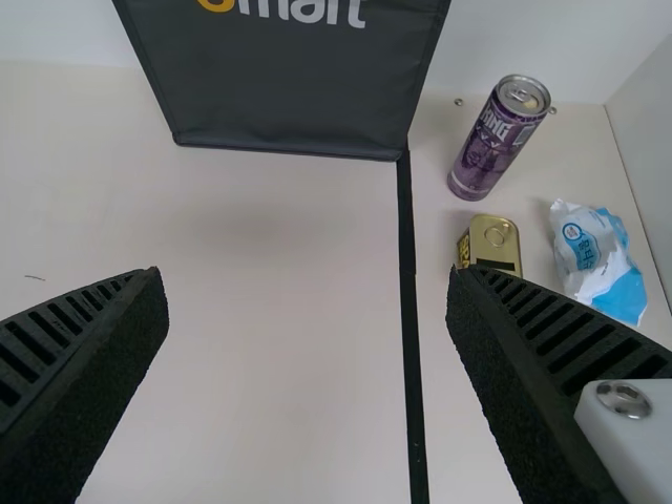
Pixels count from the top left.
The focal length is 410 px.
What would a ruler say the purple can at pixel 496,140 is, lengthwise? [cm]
Approximately 15.5 cm.
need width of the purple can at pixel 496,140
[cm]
Approximately 5.7 cm.
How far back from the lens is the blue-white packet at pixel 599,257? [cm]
Approximately 43.4 cm.
